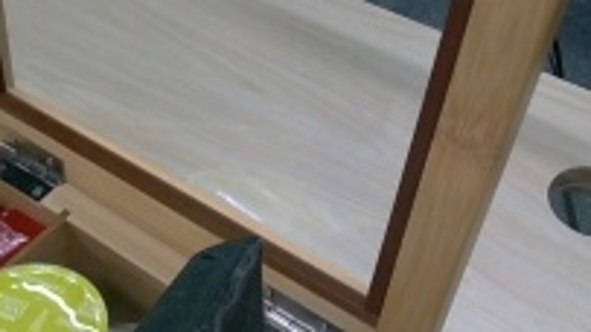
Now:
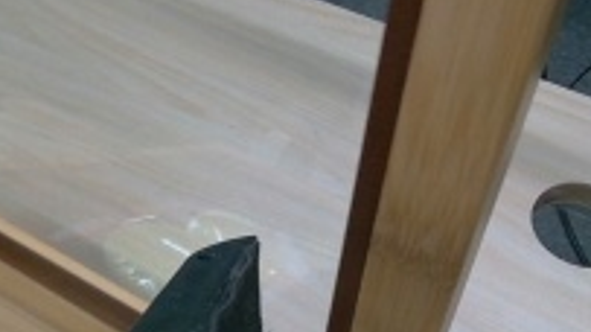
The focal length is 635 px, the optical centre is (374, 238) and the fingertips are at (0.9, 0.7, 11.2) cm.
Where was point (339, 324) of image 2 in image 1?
[398, 217]
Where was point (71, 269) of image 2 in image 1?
[172, 182]
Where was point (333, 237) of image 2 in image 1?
[373, 198]
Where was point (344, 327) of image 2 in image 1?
[403, 219]
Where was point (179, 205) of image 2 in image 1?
[238, 165]
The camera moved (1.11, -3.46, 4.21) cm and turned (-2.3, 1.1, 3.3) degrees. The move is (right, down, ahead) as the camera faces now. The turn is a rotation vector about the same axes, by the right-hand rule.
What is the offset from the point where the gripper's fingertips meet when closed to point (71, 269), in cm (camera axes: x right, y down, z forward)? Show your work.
Same point in image 1: (172, 182)
Lens distortion: small
Corrected for the turn = (172, 182) rotated by (2.3, -1.1, -3.3) degrees = (154, 168)
Parallax in y = 168 − 269 = -101 px
Pixels from centre = 168 − 238 = -70 px
Depth = (focal length × move down − pixels from centre × move ahead) / parallax = (635 × (-3.46) − (-70) × 4.21) / (-101) = (-2197.1 − (-294.7)) / (-101) = -1902.4 / (-101) = 18.8 cm
Right of the camera = (x − centre x) × depth / focal length = (71 − 374) × 18.8 / 635 = -9.0 cm
Down from the camera = (y − centre y) × depth / focal length = (269 − 238) × 18.8 / 635 = 0.9 cm
From the fingertips = (right, down, depth) − fingertips = (-9.0, 0.9, 18.8) − (0.9, 0.7, 11.2) = (-9.9, 0.2, 7.6) cm
Between the fingers? no
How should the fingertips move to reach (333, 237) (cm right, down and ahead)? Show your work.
Same point in image 1: (373, 198)
Lens distortion: small
Corrected for the turn = (373, 198) rotated by (2.3, -1.1, -3.3) degrees = (358, 173)
Parallax in y = 173 − 237 = -64 px
Pixels from centre = 173 − 238 = -65 px
Depth = (focal length × move down − pixels from centre × move ahead) / parallax = (635 × (-3.46) − (-65) × 4.21) / (-64) = (-2197.1 − (-273.65)) / (-64) = -1923.45 / (-64) = 30.1 cm
Right of the camera = (x − centre x) × depth / focal length = (333 − 374) × 30.1 / 635 = -1.9 cm
Down from the camera = (y − centre y) × depth / focal length = (237 − 238) × 30.1 / 635 = 0.0 cm
From the fingertips = (right, down, depth) − fingertips = (-1.9, 0.0, 30.1) − (0.9, 0.7, 11.2) = (-2.8, -0.7, 18.9) cm
Between the fingers? no
